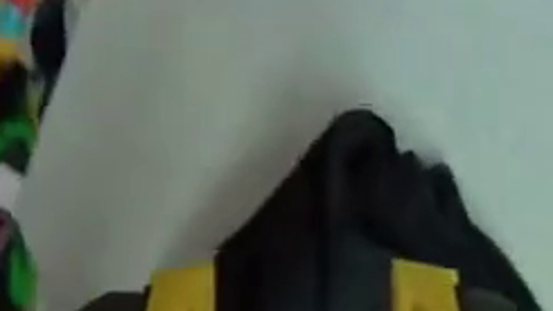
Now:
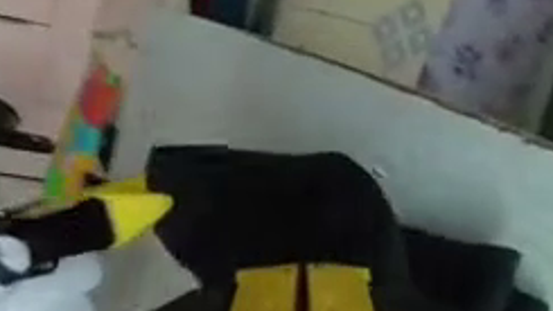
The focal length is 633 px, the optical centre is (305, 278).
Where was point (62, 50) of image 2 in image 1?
out of view
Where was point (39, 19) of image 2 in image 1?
out of view
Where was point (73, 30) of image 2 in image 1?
out of view
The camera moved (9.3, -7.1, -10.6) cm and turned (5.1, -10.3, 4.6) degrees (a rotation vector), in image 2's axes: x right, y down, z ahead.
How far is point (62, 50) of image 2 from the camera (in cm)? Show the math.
In image 1: out of view, so can't triangulate
Depth by eye ≈ 302.4 cm
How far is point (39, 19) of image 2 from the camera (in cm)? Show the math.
In image 1: out of view, so can't triangulate
Depth by eye ≈ 290.4 cm
